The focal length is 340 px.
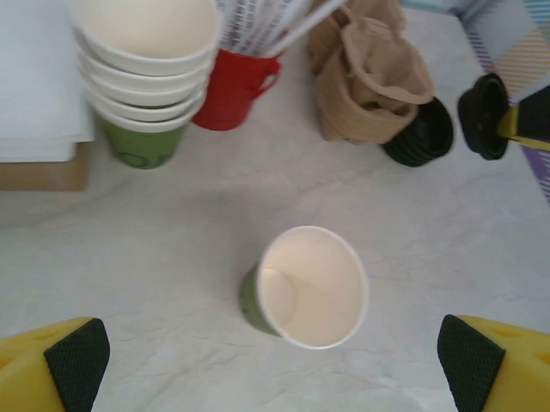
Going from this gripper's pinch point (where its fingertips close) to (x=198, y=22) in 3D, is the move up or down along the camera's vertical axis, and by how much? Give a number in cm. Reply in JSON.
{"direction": "up", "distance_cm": 16.2}

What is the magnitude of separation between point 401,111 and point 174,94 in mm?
275

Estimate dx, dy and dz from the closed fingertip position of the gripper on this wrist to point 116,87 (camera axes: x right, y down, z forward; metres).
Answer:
(-0.097, -0.110, 0.116)

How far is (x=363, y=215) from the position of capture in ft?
1.379

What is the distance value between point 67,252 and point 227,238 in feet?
0.475

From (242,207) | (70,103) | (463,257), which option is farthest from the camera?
(463,257)

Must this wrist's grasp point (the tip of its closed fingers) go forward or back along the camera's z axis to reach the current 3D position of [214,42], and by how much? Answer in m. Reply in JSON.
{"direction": "forward", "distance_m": 0.116}

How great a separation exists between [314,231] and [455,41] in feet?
1.984

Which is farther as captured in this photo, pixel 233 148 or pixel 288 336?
pixel 233 148

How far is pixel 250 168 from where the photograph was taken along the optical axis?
15.23 inches

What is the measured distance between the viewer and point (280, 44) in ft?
0.945

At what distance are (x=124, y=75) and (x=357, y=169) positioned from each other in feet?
1.046

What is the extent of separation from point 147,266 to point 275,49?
0.227 meters

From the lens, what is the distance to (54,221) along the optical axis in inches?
11.74

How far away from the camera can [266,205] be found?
1.239 feet

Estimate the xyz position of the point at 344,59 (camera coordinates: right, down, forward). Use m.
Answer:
(0.082, -0.164, 0.372)

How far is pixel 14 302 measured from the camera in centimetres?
26.8

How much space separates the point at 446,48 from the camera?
2.048 ft

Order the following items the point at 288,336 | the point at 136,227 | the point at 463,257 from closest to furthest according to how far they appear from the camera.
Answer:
the point at 288,336 → the point at 136,227 → the point at 463,257

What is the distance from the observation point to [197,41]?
238 mm

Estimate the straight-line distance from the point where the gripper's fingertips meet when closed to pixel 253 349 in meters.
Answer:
0.248

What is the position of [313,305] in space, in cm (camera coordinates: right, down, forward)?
(4.0, 9.1, 31.2)

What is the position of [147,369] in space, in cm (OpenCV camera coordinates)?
(-10.4, 13.8, 28.4)

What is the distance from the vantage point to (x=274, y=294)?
345 millimetres

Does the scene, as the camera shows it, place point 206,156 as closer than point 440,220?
Yes

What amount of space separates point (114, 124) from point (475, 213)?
1.605 feet
